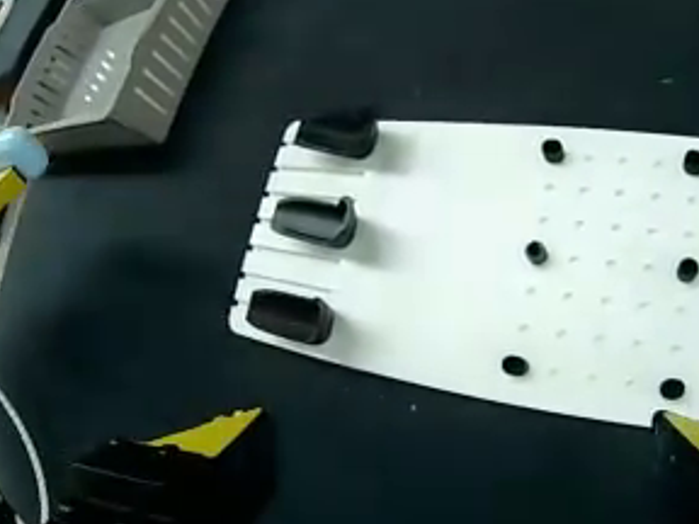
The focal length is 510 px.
From where the picture was taken, the spot at (651, 263) is about 9 inches away.
The vector from the spot at (651, 263) to the spot at (467, 365) has a length of 4 inches.
The real-world distance between the spot at (532, 403) and the spot at (241, 107) is approximately 13 inches.
In camera coordinates, the spot at (241, 107) has a depth of 17 inches.
Looking through the camera, the spot at (367, 374) is about 12 inches away.
The image puts the spot at (324, 175) at a depth of 14 inches.
